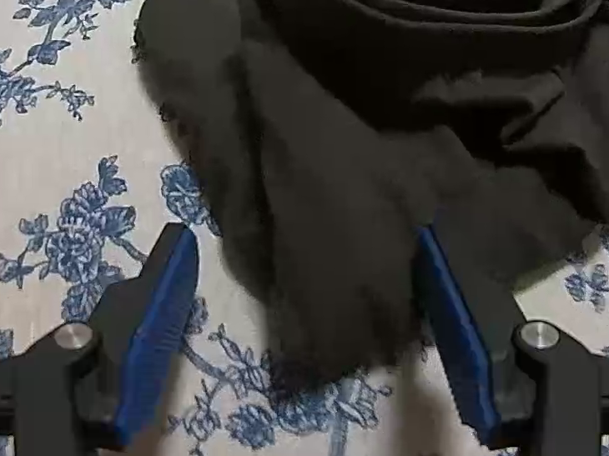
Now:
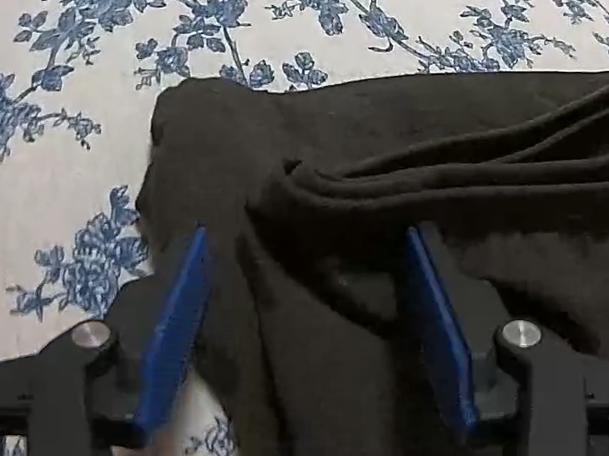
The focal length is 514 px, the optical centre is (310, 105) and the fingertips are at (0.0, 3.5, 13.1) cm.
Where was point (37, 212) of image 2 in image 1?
[24, 180]
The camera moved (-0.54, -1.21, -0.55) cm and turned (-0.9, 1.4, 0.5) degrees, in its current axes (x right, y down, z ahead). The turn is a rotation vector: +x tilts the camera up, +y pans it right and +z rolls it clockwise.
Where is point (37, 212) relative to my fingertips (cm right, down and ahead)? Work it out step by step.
Same point in image 1: (24, 180)
Lens distortion: too large to triangulate
Depth by eye ≈ 14.8 cm
Right of the camera ≈ -8.9 cm
Down from the camera ≈ 3.5 cm
Offset = (right, down, depth) - fingertips = (-8.9, 3.5, 14.8) - (0.0, 3.5, 13.1) = (-8.9, 0.0, 1.7) cm
Is that point where the fingertips would close? no
